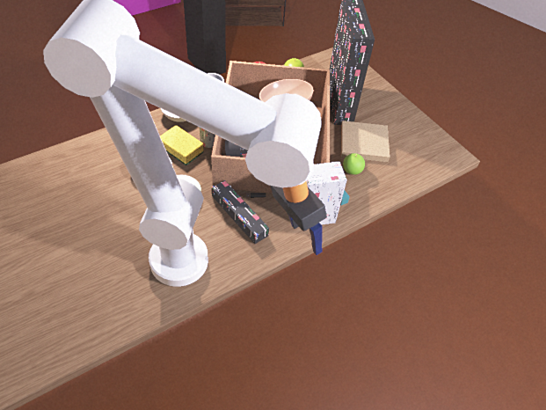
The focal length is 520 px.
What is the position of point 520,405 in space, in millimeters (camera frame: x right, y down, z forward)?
(938, 760, 1988)

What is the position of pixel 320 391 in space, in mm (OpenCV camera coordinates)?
(180, 704, 1970)

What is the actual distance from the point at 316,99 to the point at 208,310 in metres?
1.002

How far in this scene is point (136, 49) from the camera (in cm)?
77.7

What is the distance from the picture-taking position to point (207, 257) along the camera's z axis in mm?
1228

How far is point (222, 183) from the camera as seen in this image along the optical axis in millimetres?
1366

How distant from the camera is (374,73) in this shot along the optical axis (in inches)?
69.26

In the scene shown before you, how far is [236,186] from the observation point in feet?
4.565

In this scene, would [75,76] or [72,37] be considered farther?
[75,76]

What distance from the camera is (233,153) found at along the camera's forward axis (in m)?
1.414

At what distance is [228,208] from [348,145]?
1.369 ft

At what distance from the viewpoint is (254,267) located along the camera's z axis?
1.256 m

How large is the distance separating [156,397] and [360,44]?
1.422m

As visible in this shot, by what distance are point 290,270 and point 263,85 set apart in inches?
37.46

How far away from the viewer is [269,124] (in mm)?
812

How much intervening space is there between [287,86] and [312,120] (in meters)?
0.736

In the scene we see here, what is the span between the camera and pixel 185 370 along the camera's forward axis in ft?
6.508

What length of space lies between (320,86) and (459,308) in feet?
3.968

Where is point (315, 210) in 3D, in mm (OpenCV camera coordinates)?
(75, 10, 928)
